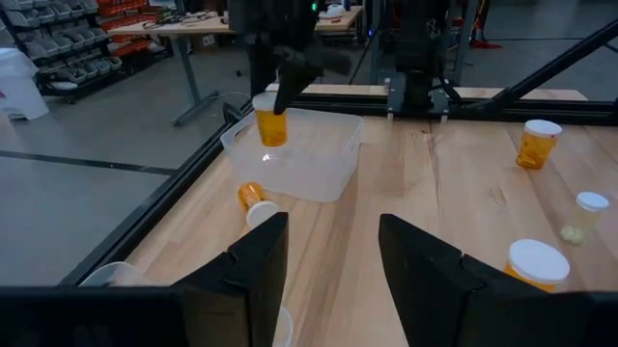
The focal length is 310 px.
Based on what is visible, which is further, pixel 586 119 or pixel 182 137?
pixel 182 137

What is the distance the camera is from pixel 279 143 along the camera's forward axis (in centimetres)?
44.6

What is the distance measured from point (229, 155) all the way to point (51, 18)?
4.114 meters

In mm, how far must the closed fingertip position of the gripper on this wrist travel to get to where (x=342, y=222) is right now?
323

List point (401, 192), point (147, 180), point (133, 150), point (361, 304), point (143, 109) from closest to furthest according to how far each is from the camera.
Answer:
point (361, 304) < point (401, 192) < point (147, 180) < point (133, 150) < point (143, 109)

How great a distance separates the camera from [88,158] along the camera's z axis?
2391mm

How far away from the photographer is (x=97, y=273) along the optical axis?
28.9 centimetres

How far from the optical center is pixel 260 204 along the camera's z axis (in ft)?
1.316

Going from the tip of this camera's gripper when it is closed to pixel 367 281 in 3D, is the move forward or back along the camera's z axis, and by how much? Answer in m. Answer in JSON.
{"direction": "forward", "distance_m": 0.240}

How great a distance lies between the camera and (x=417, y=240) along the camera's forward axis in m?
0.082

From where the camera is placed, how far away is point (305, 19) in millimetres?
360

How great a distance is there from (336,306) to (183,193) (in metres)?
0.308

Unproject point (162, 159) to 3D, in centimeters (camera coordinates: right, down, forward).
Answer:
(-109.7, -12.6, 230.1)

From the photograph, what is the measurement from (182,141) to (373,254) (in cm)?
242.9

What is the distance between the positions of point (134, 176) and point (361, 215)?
6.972 feet

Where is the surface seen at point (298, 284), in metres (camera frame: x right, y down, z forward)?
(-0.014, 0.123, 0.353)

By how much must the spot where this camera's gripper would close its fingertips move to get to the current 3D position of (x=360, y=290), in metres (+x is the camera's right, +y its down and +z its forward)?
(0.044, 0.106, 0.231)

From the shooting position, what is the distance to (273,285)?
3.23 inches

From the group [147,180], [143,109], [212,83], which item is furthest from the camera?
[212,83]

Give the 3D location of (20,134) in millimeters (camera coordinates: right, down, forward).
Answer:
(-2648, -384, 2821)

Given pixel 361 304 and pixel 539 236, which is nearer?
pixel 361 304

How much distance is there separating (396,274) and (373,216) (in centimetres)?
34.9

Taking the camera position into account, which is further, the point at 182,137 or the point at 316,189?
the point at 182,137

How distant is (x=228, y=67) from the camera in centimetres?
400.5

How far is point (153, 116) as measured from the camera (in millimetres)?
2962

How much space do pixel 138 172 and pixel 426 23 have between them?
2.175 metres

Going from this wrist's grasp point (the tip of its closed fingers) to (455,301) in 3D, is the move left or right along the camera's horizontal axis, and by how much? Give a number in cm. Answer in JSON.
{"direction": "right", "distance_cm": 1.9}
